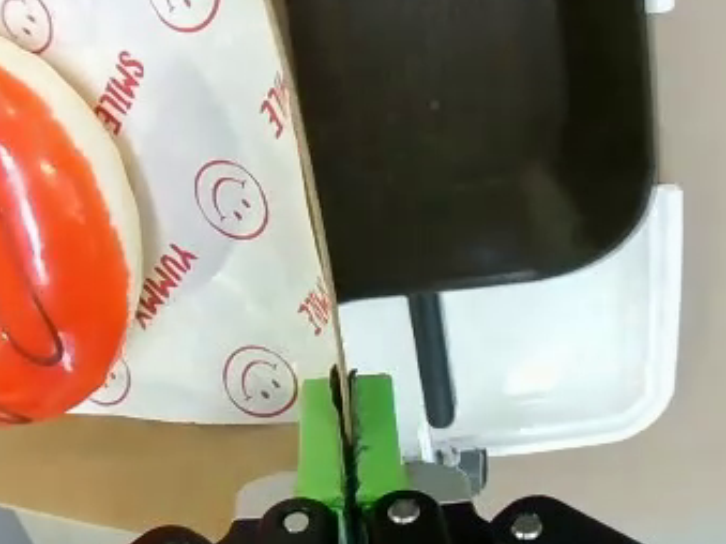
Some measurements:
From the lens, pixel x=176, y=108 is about 5.8 inches away.
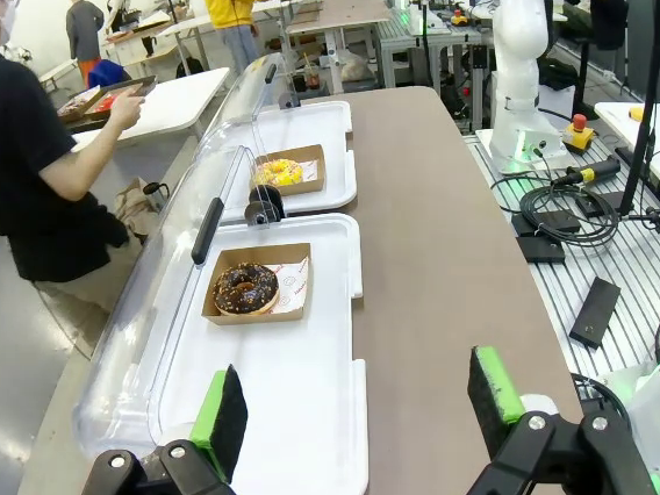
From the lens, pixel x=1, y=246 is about 98.2 inches away.
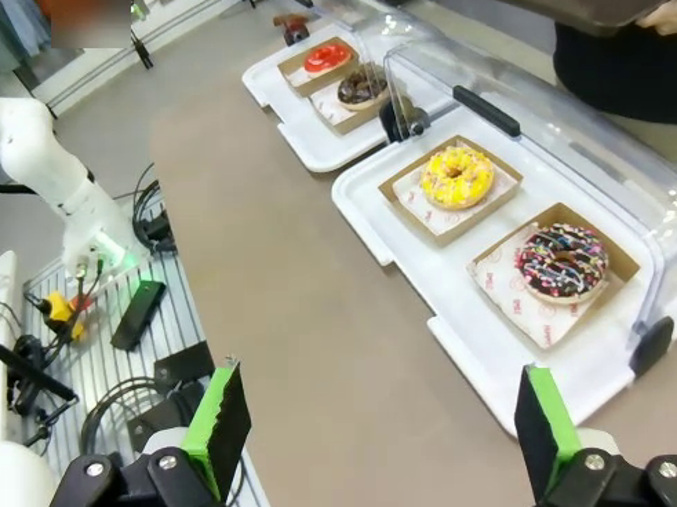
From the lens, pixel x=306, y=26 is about 43.5 inches away.
